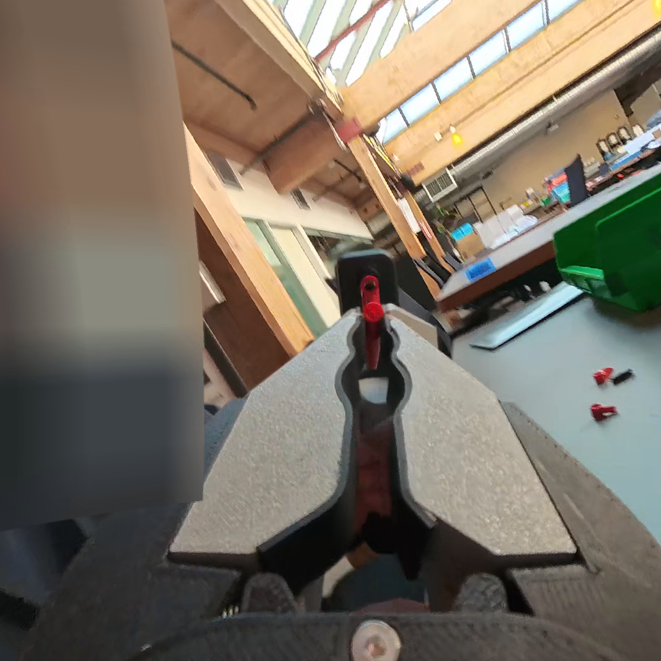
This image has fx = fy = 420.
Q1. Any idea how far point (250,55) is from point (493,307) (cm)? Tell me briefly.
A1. The Euclidean distance from point (250,55) to point (493,307) measures 425.5 cm.

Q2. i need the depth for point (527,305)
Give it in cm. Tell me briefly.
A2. Point (527,305) appears at a camera distance of 71.9 cm.

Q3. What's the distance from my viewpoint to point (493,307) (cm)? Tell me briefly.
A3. Point (493,307) sits 84.9 cm from the camera.

